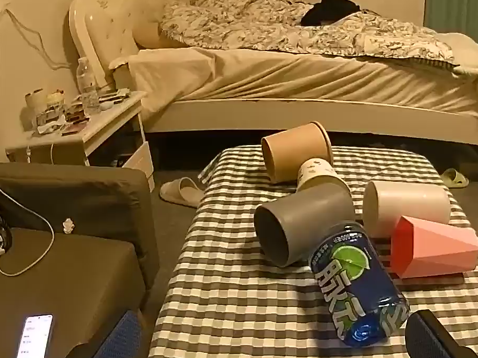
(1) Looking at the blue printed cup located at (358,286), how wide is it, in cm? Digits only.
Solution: 5.9
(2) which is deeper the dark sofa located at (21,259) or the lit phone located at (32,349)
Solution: dark sofa
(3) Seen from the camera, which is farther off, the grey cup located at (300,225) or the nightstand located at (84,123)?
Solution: nightstand
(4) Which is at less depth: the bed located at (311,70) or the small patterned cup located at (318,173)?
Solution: small patterned cup
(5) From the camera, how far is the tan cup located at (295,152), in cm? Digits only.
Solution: 45.6
